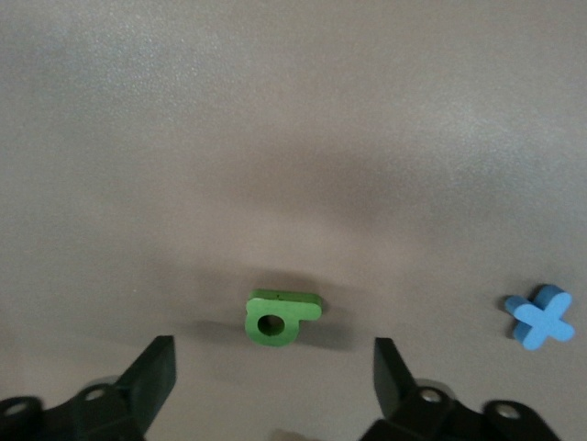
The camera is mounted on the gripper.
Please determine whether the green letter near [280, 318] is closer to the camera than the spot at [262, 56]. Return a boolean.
false
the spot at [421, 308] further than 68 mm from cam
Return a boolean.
true
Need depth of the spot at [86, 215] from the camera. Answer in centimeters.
Its depth is about 14.9 cm.
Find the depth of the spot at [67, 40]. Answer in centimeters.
13.1 cm from the camera.
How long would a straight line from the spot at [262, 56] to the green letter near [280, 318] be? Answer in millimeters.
Roughly 109 mm in a straight line.
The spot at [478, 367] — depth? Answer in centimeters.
It's about 16.8 cm away.
